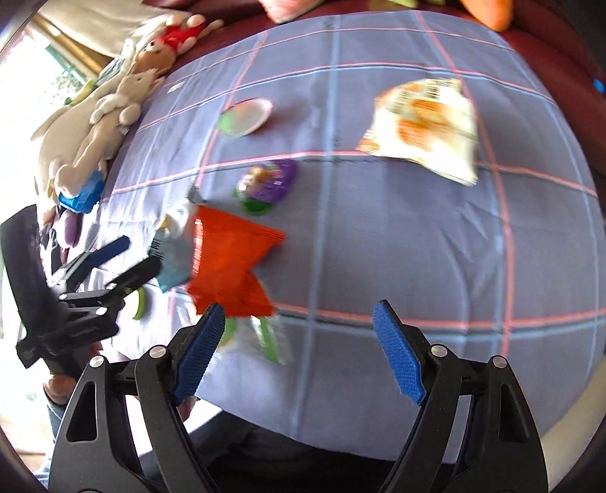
> What's the range from the camera to the point at column 391, row 161, in cm?
19.7 cm
> Checking: how far is the point at column 378, row 128 from my camera right now, in cm?
17.0 cm
> How far is the point at column 378, row 128 to the point at column 308, row 354, in cm?
19.6 cm
> The point at column 411, row 206 and the point at column 163, row 390: distance, in cm?
20.3 cm
> Looking at this photo, what's the depth of the point at column 411, row 206, in cm?
18.1 cm
> Identify whichever of the point at column 308, row 354 and the point at column 166, row 369 lies farther from the camera.
the point at column 308, row 354
> Farther one, the point at column 163, row 390 or the point at column 248, row 195?
the point at column 248, row 195
